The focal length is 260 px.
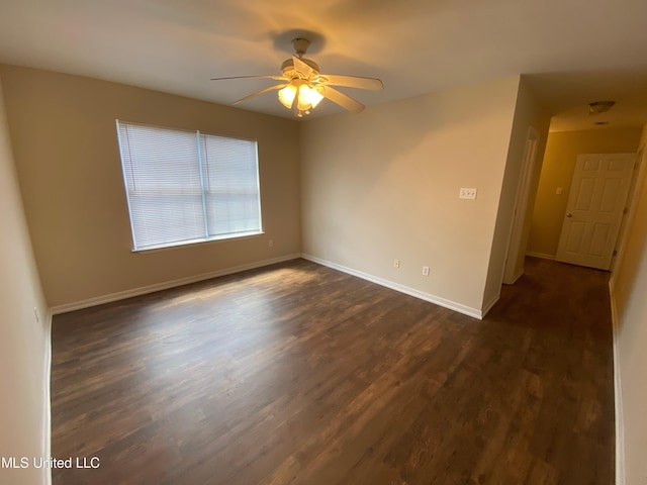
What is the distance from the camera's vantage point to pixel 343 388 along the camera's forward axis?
188 cm

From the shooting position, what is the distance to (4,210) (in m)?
1.70

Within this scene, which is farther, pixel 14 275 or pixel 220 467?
pixel 14 275

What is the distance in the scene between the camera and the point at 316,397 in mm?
1801

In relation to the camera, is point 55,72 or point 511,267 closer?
point 55,72

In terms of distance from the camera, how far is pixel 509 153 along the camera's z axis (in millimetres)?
2520

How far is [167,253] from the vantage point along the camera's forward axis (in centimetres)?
346

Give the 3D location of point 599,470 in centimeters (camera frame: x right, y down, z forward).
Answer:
(143, 118, 137)

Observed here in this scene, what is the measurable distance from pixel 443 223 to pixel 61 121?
4.09m

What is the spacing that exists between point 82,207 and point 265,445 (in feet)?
9.88

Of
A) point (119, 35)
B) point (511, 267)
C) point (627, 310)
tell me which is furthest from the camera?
point (511, 267)

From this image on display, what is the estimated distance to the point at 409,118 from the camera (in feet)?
10.2

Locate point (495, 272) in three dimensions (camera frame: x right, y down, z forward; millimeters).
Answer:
(1994, 345, 3059)

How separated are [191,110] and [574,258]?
21.8ft

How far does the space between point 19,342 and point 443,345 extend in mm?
2904

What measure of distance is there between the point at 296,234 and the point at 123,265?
2621 millimetres

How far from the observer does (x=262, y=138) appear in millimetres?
4113

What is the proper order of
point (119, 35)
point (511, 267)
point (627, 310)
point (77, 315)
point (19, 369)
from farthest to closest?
point (511, 267) → point (77, 315) → point (627, 310) → point (119, 35) → point (19, 369)

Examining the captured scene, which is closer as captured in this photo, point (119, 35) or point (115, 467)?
point (115, 467)

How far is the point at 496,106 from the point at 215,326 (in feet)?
11.3

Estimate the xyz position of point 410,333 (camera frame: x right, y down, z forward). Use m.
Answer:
(0.85, 0.89, 2.57)

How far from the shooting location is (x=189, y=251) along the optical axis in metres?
3.65

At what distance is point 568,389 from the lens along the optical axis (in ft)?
6.19
